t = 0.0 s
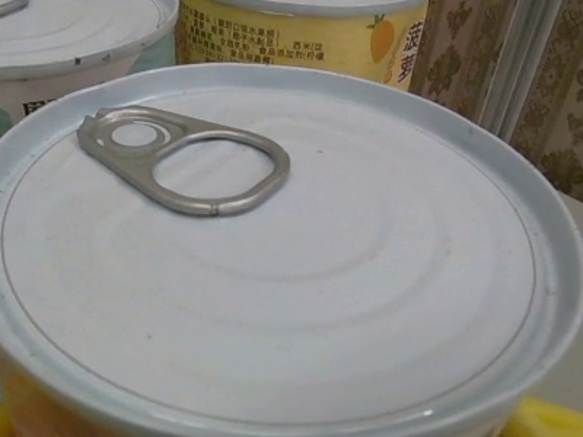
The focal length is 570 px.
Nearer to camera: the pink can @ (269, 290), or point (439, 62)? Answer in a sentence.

The pink can @ (269, 290) is closest.

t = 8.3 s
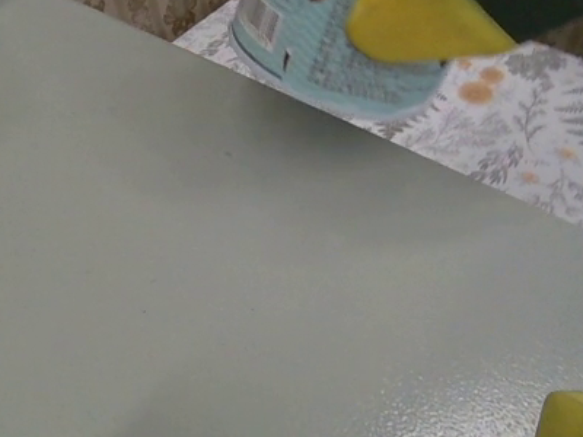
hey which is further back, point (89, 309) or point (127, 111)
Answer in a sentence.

Point (127, 111) is farther.

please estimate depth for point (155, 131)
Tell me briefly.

Depth: 21.8 cm.

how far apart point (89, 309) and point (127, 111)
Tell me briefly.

Around 8.9 cm.

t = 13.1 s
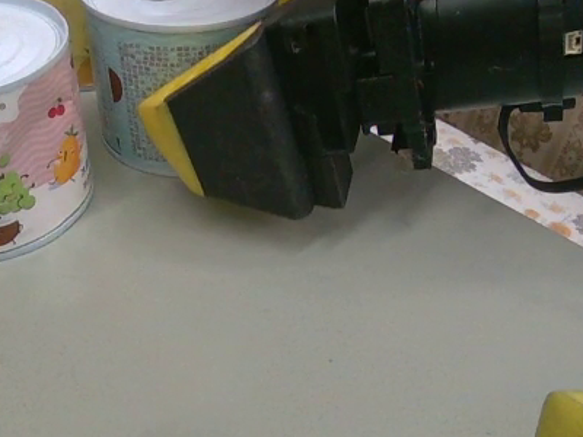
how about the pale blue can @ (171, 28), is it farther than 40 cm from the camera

no

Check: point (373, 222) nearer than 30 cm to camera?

yes

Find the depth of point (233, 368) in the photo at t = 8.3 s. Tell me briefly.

Close to 16.1 cm.

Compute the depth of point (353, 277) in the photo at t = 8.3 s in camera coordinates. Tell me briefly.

Maybe 17.7 cm.

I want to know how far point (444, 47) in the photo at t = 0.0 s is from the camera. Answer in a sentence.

Point (444, 47) in the photo at t = 0.0 s sits about 75.8 cm away.

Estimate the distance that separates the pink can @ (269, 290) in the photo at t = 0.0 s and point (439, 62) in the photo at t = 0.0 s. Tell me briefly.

About 76.4 cm apart.

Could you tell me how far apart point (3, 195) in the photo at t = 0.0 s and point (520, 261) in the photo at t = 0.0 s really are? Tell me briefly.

6.3 cm

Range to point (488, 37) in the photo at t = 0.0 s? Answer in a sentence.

The camera is 80.8 cm from point (488, 37) in the photo at t = 0.0 s.

